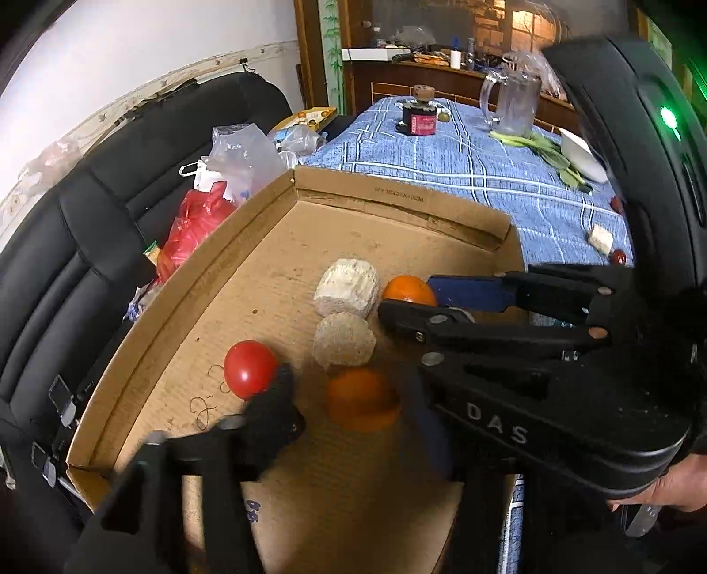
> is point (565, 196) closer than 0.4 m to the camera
Yep
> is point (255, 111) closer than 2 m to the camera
Yep
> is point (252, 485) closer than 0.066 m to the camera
Nope
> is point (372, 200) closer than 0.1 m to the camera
Nope
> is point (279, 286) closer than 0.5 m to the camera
Yep
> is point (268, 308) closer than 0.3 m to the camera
Yep
